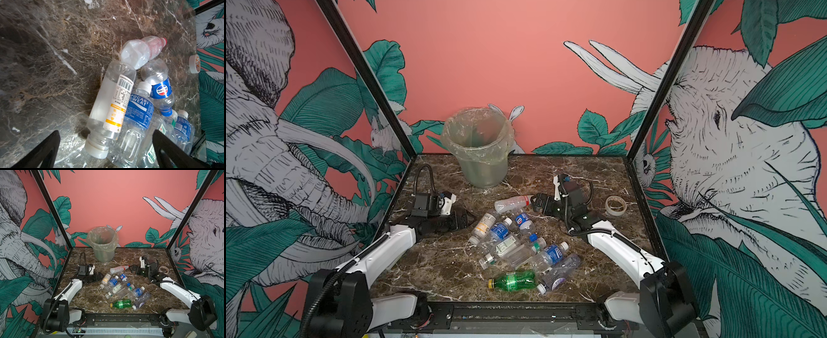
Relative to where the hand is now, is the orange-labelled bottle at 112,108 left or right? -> right
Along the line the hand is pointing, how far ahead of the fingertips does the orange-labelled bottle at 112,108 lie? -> 2 inches
